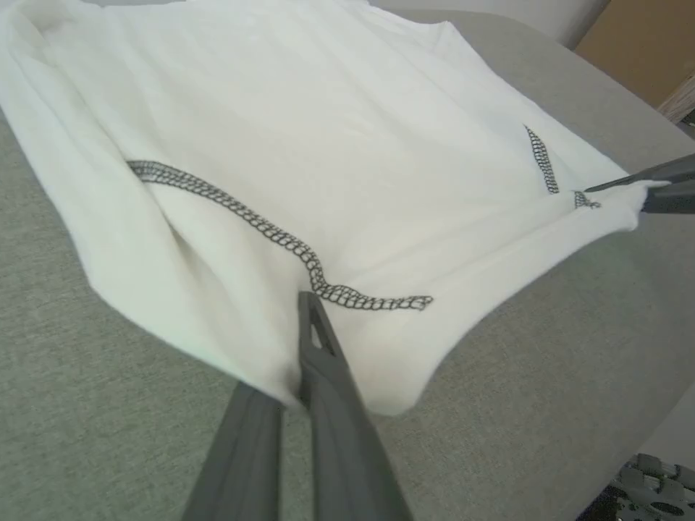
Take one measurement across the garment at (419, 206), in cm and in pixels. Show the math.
Physical size: about 30.7 cm
Opposite edges: (56, 206), (640, 206)
Size in the image = 640 - 56 = 584 px
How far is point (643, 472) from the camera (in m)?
0.41
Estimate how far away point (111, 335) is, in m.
0.14
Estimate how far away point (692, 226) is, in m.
0.30
